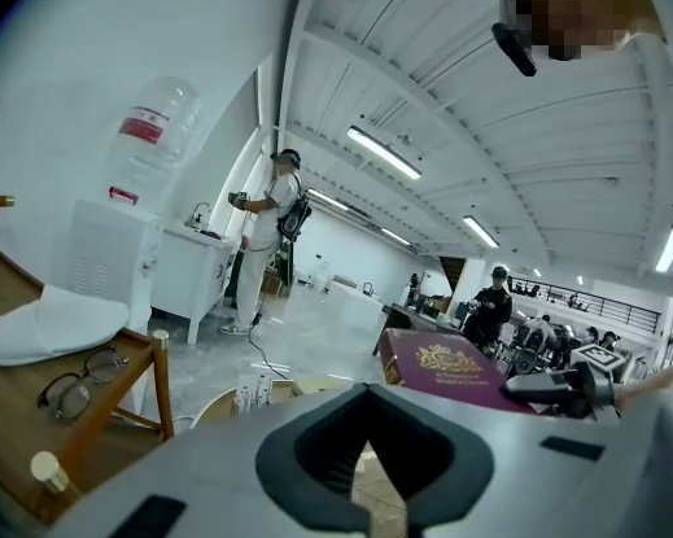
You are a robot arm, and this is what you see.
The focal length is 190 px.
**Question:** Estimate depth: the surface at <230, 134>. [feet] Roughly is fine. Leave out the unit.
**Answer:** 7

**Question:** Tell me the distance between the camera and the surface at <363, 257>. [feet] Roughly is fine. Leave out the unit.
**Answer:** 17

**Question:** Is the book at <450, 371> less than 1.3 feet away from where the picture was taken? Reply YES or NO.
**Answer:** YES

